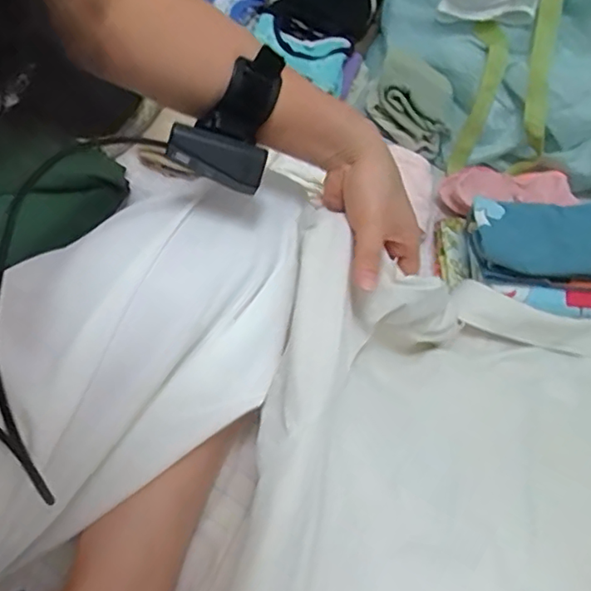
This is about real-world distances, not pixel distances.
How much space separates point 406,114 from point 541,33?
0.706 ft

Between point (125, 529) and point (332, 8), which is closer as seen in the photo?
point (125, 529)

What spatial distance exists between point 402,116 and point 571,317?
0.986 ft

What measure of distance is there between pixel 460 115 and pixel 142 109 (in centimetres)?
42.1

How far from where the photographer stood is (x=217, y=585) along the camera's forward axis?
43.6cm

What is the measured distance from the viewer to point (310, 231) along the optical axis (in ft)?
1.397

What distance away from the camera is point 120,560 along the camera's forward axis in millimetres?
418

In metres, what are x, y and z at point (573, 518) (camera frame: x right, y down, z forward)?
(0.224, 0.178, 0.477)

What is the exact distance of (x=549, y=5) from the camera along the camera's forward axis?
27.09 inches

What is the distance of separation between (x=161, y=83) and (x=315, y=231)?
0.153 m

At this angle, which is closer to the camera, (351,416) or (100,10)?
(100,10)

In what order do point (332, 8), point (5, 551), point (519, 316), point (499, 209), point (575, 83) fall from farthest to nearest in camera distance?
point (332, 8)
point (575, 83)
point (499, 209)
point (519, 316)
point (5, 551)

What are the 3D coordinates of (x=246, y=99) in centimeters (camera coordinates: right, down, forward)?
(-3.4, -13.8, 39.2)

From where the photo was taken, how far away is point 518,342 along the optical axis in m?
0.557

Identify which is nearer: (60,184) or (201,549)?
(201,549)

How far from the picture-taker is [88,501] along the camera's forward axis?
0.430 metres

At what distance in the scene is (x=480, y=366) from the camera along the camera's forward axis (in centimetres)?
55.1

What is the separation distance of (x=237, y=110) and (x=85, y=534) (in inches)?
12.67

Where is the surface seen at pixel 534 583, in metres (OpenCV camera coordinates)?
(0.177, 0.211, 0.442)

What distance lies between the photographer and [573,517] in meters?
0.477

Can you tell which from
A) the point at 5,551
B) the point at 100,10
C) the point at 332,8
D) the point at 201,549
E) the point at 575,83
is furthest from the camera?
the point at 332,8

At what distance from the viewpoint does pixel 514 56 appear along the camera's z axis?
2.308 ft

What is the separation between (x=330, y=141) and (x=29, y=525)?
13.53 inches
